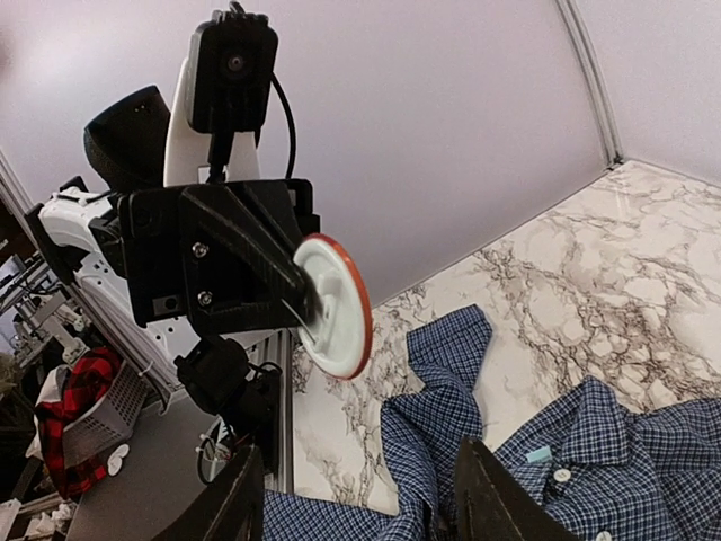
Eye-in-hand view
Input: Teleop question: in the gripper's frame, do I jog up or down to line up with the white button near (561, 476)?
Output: down
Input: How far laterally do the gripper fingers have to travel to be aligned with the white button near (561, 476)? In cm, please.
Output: right by 14cm
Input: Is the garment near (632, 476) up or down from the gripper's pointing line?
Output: down
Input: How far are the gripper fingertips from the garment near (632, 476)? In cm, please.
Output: 22cm
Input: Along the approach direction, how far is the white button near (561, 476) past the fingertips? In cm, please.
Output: 7cm
